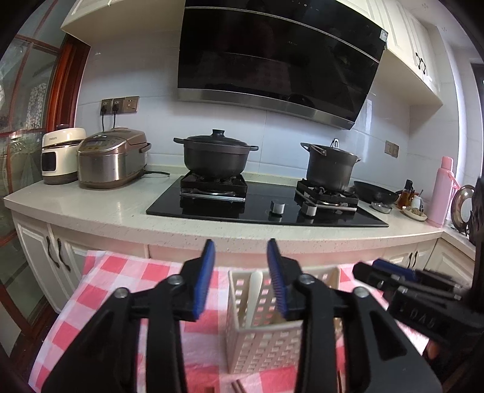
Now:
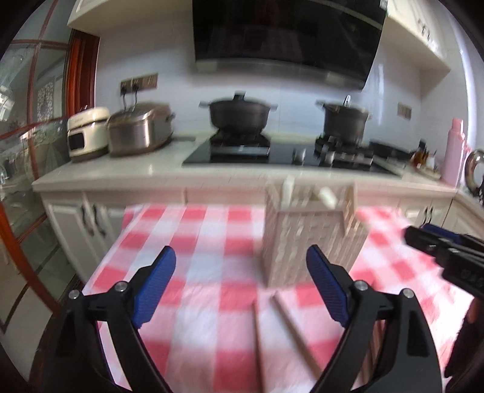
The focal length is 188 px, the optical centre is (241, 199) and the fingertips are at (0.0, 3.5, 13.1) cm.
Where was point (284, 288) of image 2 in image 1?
[248, 374]
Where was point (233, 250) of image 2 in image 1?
[195, 324]
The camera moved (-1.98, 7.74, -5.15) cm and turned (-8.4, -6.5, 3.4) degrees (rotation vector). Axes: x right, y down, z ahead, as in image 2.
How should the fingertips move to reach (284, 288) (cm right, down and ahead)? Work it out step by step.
Match in image 1: (248, 374)
Lens distortion: too large to triangulate
Depth ≈ 25.7 cm
Right of the camera ≈ 6.6 cm
Down from the camera ≈ 13.7 cm
From the fingertips = (right, down, depth) − fingertips = (6.6, 13.7, 25.7) − (0.0, 3.5, 13.1) = (6.6, 10.2, 12.6) cm
Between the fingers? no
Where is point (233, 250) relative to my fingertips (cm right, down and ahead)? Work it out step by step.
Match in image 1: (195, 324)
Lens distortion: too large to triangulate
Depth ≈ 34.0 cm
Right of the camera ≈ -1.6 cm
Down from the camera ≈ 9.7 cm
From the fingertips = (right, down, depth) − fingertips = (-1.6, 9.7, 34.0) − (0.0, 3.5, 13.1) = (-1.6, 6.2, 20.9) cm
Between the fingers? no
